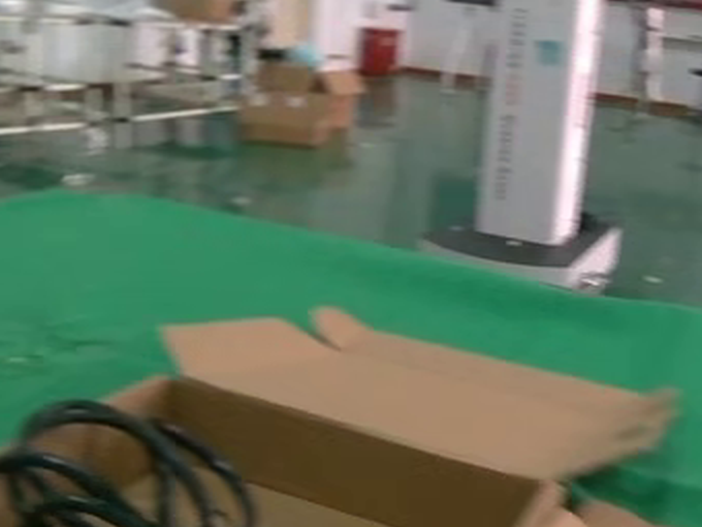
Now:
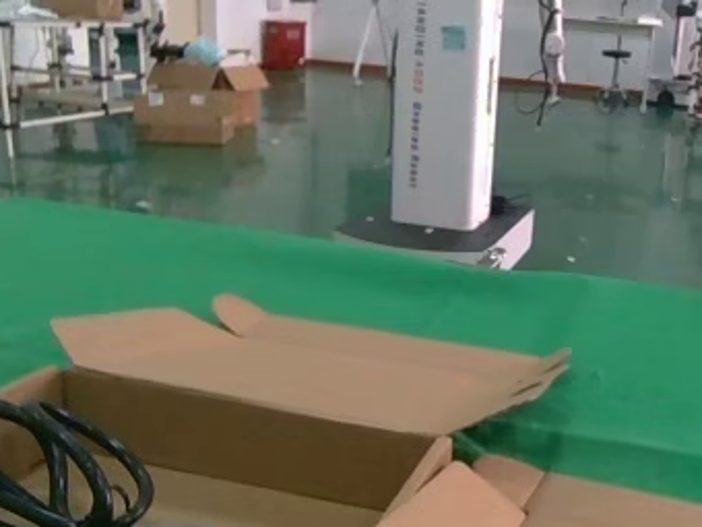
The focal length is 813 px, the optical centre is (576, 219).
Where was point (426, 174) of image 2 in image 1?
[513, 187]
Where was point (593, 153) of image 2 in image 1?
[677, 173]
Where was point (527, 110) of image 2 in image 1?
[616, 127]
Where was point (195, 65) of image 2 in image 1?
[295, 68]
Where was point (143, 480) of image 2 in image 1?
[246, 505]
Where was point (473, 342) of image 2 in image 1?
[572, 372]
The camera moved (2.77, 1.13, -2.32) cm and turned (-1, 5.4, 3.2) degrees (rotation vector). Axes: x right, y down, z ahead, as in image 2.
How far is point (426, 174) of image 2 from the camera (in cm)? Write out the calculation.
Same point in image 1: (513, 187)
Lens distortion: small
Corrected for the turn = (513, 187) rotated by (1, -5.4, -3.2) degrees = (433, 178)
Disparity in x = 433 − 426 = 7 px, too small to triangulate
Depth by eye ≈ 261.0 cm
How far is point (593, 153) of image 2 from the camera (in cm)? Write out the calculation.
Same point in image 1: (677, 173)
Lens distortion: small
Corrected for the turn = (677, 173) rotated by (1, -5.4, -3.2) degrees = (597, 156)
Disparity in x = 597 − 593 = 4 px, too small to triangulate
Depth by eye ≈ 511.5 cm
